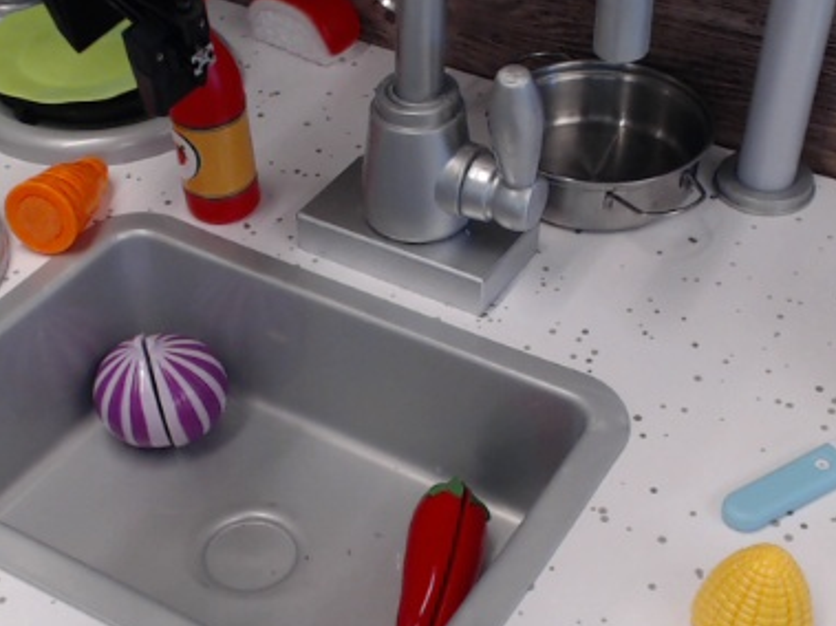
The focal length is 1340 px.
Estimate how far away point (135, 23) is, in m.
0.47
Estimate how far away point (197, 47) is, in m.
0.47
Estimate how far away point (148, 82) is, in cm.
48.8
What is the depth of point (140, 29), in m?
0.47
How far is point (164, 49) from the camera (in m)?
0.47
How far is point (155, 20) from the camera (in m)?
0.47
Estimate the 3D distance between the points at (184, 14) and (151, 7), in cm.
2.2
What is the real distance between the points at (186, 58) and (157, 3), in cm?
2.4
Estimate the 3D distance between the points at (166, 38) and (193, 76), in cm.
4.2
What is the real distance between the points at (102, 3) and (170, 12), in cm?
9.5
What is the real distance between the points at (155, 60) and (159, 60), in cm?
0.2
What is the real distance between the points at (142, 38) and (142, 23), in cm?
0.6
